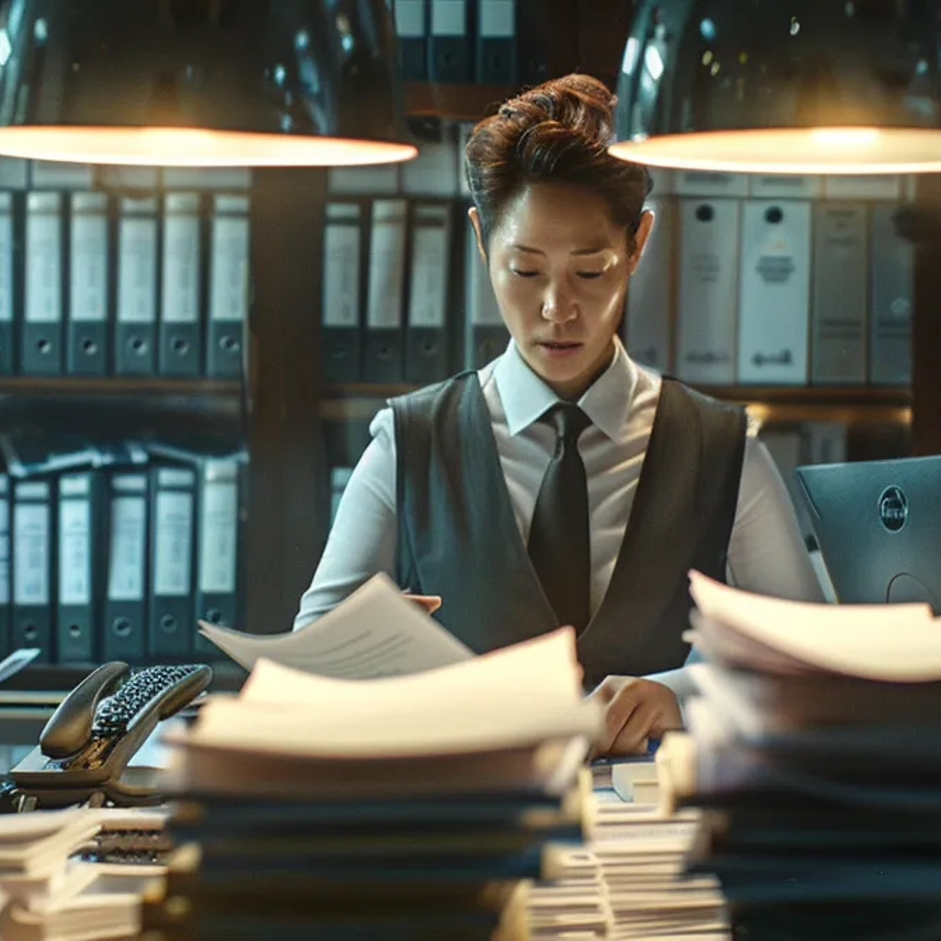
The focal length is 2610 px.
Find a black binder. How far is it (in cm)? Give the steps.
Position in the image: (126, 563)
Opposite edges: (123, 661), (132, 450)
Span in pixels = sqrt((132 - 123)**2 + (661 - 450)**2) = 211 px
True span ~ 33.1 cm
Depth = focal length * true span / span in pixels = 2610 * 33.1 / 211 = 409.4 cm
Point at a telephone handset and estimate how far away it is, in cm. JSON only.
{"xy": [98, 741], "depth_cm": 251.5}
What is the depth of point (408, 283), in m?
4.047
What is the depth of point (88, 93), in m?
2.031
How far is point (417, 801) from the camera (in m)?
1.641
